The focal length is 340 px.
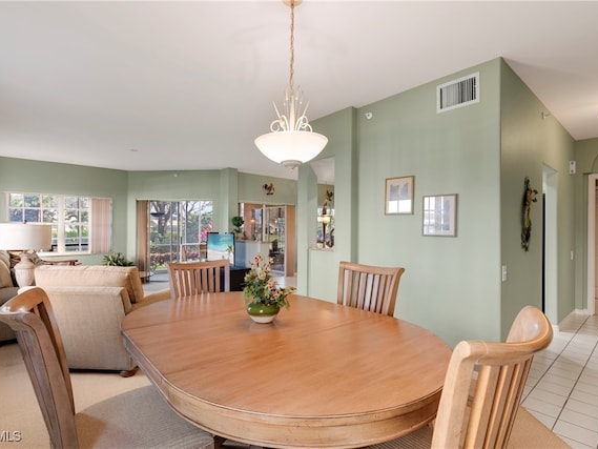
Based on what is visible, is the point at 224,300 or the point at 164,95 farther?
the point at 164,95

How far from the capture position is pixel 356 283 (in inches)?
92.7

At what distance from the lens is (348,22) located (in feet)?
7.09

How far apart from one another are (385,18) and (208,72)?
4.91 feet

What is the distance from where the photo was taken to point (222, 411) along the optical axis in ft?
3.12

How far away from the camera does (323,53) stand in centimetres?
254

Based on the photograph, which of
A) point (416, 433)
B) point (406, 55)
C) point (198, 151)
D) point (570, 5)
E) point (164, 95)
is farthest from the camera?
point (198, 151)

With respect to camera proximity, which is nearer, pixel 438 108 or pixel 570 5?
pixel 570 5

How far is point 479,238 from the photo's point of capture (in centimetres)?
280

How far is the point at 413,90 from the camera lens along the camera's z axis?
3.26m

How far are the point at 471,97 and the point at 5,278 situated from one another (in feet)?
16.2

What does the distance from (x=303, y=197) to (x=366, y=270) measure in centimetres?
221

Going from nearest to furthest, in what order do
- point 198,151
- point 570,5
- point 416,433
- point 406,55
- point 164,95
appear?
1. point 416,433
2. point 570,5
3. point 406,55
4. point 164,95
5. point 198,151

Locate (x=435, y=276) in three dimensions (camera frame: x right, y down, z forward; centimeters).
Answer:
(122, 46, 307)

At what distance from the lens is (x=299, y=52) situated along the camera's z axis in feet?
8.25

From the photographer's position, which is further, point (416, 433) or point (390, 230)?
point (390, 230)

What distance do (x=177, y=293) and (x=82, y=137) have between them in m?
3.80

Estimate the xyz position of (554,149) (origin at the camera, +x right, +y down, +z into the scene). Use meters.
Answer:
(3.10, -0.91, 4.22)

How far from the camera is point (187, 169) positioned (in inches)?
303

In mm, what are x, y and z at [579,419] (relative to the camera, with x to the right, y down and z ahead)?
(1958, 1360, 2434)

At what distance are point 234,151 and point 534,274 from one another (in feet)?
15.2

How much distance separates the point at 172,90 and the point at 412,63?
2216 millimetres

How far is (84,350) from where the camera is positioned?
2803 millimetres
